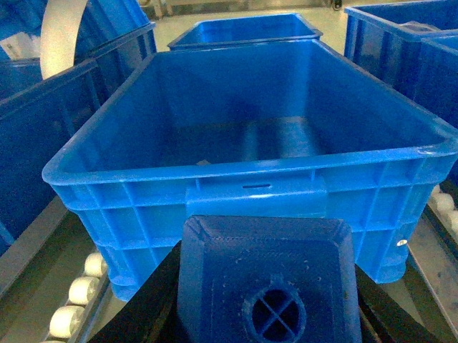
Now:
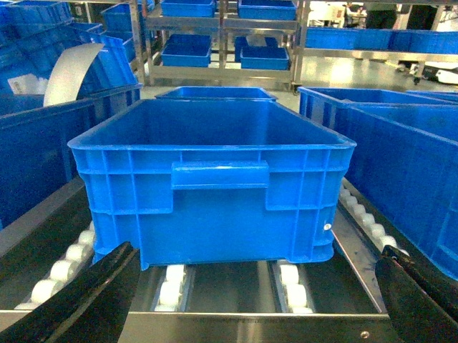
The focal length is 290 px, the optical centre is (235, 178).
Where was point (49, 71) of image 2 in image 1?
[40, 28]
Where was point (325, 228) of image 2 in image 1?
[398, 244]
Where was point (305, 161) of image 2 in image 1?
[382, 175]
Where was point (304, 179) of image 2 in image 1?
[378, 196]
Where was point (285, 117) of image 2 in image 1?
[337, 68]
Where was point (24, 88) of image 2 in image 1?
[19, 50]
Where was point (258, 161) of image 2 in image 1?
[311, 180]
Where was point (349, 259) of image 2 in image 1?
[432, 286]
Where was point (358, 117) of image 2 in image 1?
[439, 57]
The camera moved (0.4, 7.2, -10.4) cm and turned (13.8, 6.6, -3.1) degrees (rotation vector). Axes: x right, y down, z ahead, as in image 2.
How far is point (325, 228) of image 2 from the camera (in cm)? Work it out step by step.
Same point in image 1: (398, 244)
Lens distortion: small
Corrected for the turn = (398, 244) rotated by (-13.8, -6.6, 3.1) degrees = (363, 325)
Parallax in y = 325 − 228 = 97 px
Pixels from centre = 325 − 178 = 147 px
Depth = (focal length × move down − pixels from centre × move ahead) / parallax = (290 × 7.2 − 147 × (-10.4)) / 97 = (2088 − (-1528.8)) / 97 = 3616.8 / 97 = 37.3 cm
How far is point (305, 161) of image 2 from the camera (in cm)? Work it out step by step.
Same point in image 1: (382, 175)
Lens distortion: small
Corrected for the turn = (382, 175) rotated by (-13.8, -6.6, 3.1) degrees = (344, 251)
Parallax in y = 251 − 161 = 90 px
Pixels from centre = 251 − 178 = 73 px
Depth = (focal length × move down − pixels from centre × move ahead) / parallax = (290 × 7.2 − 73 × (-10.4)) / 90 = (2088 − (-759.2)) / 90 = 2847.2 / 90 = 31.6 cm
